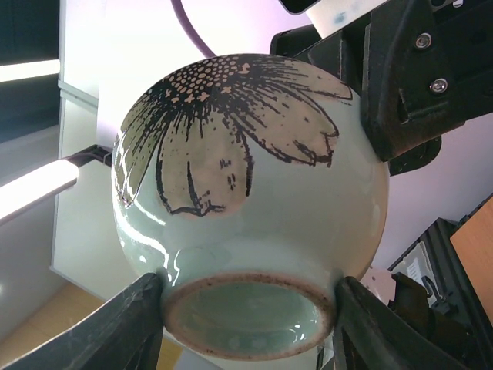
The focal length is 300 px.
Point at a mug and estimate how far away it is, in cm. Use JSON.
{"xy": [250, 179], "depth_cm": 7.8}
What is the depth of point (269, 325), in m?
0.100
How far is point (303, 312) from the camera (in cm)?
9.2
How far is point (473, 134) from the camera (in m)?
0.596
